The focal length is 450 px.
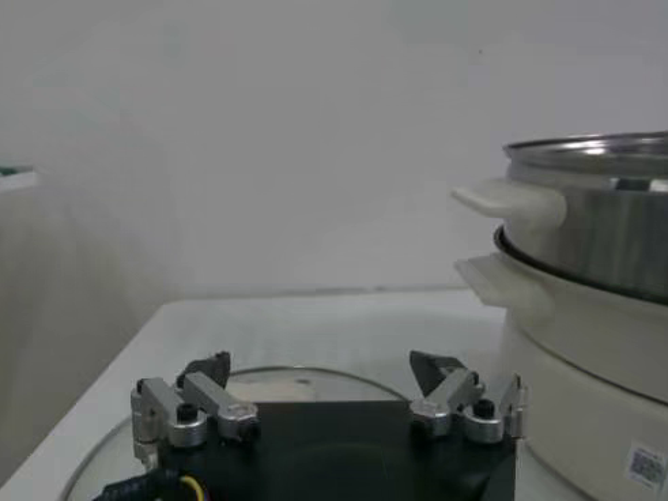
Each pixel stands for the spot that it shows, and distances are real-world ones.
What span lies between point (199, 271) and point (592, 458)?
537 mm

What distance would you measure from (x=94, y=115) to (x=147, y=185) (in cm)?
12.0

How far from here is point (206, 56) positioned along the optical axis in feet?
1.92

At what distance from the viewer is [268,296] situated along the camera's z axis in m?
0.68

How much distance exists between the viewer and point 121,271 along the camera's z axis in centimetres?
66.4

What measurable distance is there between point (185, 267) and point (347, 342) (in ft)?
0.96

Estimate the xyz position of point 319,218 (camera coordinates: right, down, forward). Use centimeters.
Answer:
(-2.3, -4.6, 65.0)

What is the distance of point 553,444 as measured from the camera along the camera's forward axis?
0.31 meters

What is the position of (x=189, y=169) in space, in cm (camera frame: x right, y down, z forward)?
(-20.7, -11.6, 62.5)

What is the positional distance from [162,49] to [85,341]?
1.529ft

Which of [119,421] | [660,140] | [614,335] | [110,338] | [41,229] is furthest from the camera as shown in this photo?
[110,338]

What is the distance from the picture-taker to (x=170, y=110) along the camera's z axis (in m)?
0.60

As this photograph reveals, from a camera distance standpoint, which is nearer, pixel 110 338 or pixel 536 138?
pixel 536 138

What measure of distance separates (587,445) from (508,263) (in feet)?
0.41

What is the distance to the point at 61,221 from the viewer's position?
0.64 m

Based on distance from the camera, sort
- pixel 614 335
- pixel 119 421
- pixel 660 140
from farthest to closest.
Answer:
pixel 660 140, pixel 119 421, pixel 614 335

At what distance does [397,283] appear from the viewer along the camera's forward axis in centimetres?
67.8

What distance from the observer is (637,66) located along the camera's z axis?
1.988 ft

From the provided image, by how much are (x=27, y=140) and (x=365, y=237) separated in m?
0.51

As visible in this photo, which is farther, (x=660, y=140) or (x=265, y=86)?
(x=265, y=86)

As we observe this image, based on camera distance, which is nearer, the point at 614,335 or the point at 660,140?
the point at 614,335

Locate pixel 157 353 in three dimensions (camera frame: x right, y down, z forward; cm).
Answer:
(-20.6, 11.9, 50.3)

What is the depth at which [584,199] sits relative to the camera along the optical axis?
0.26 metres
